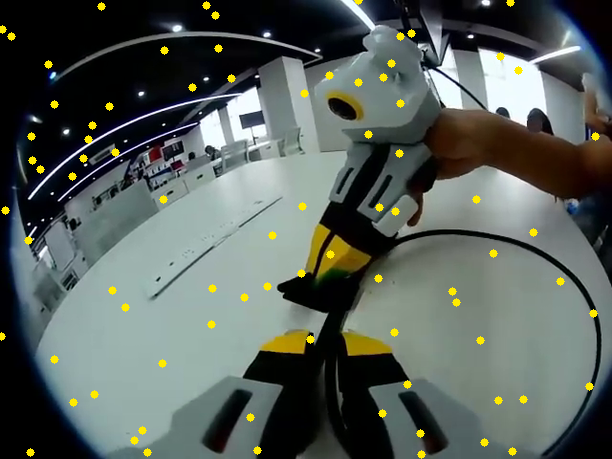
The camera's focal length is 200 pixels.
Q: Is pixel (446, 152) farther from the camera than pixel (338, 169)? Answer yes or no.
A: no
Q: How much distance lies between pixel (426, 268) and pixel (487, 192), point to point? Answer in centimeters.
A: approx 25.0 cm
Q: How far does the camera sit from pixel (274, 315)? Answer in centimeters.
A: Close to 14.9 cm.
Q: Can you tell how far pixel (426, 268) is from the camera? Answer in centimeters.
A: Somewhere near 15.9 cm.
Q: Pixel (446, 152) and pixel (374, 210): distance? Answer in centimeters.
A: 7.7 cm or so.
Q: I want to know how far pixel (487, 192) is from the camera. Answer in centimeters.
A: Close to 25.8 cm.
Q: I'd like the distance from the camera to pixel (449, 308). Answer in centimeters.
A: 12.0 cm.
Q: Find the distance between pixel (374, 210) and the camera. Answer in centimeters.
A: 13.2 cm.
